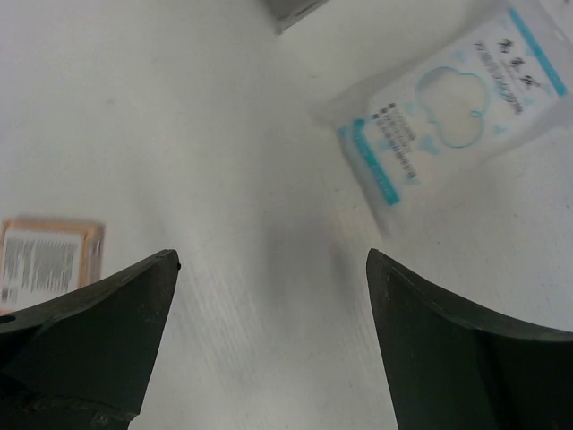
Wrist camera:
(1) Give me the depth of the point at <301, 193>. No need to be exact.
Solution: 0.24 metres
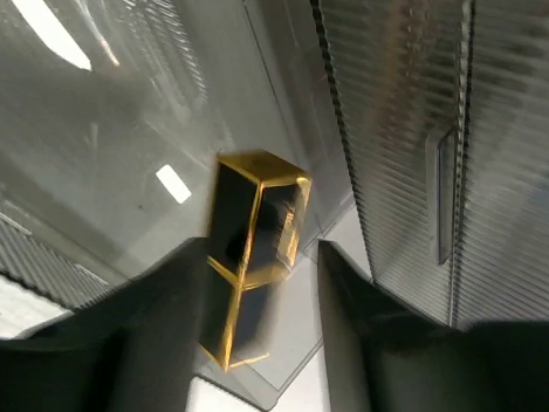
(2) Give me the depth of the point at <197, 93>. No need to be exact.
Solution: 0.20 metres
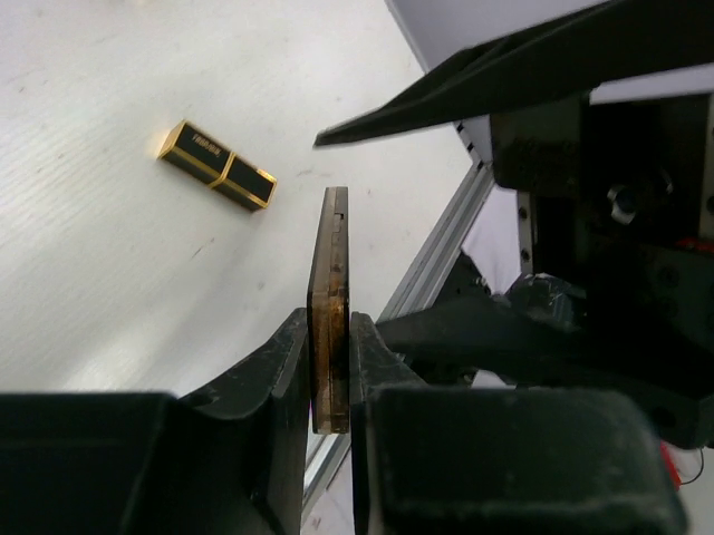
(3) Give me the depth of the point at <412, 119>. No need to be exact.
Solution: 0.14 metres
